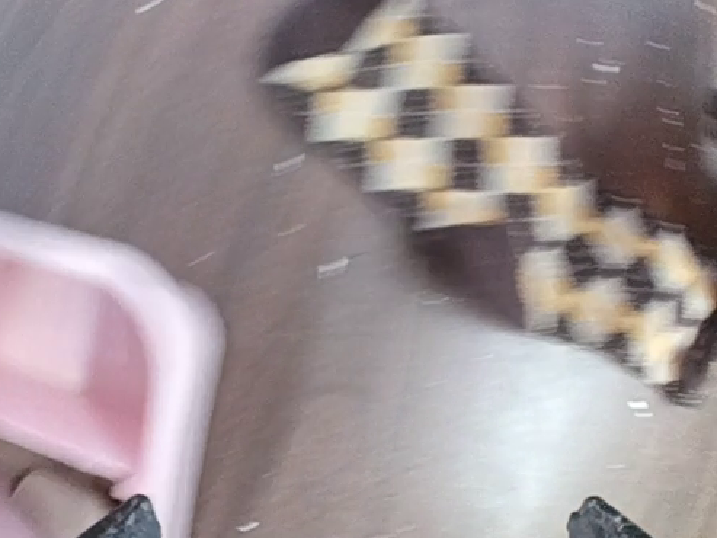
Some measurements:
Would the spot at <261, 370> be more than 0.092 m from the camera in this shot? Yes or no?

yes

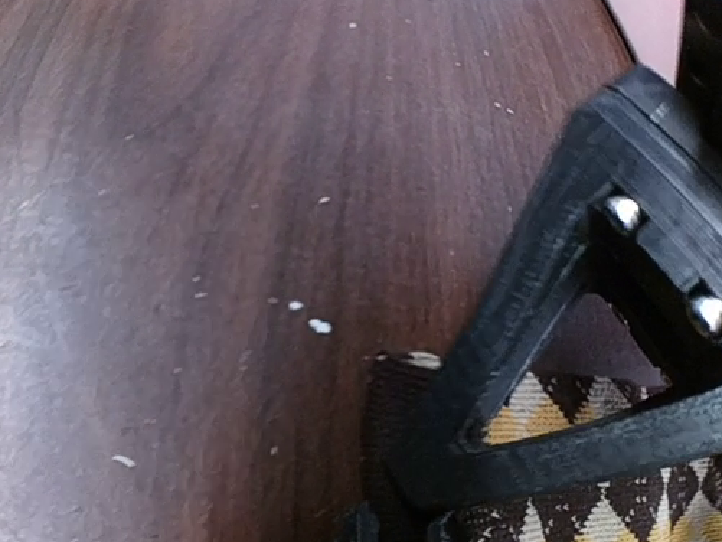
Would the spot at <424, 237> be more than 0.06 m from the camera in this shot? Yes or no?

yes

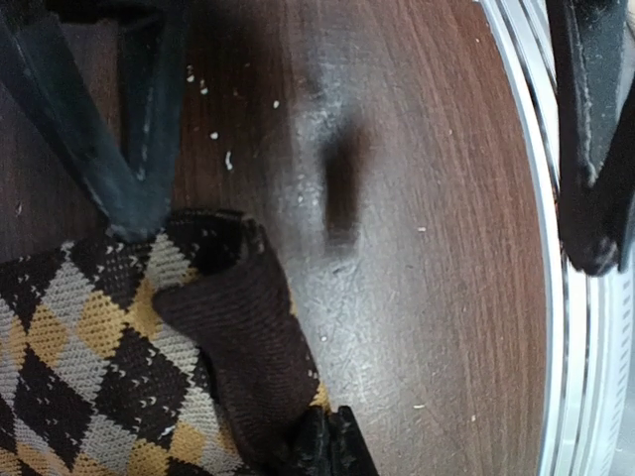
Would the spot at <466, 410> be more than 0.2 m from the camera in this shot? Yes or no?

no

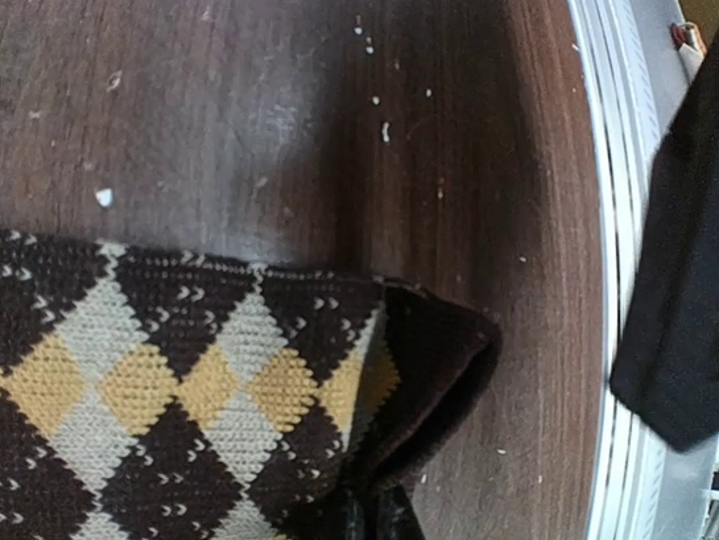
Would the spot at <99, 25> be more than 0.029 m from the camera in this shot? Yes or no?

yes

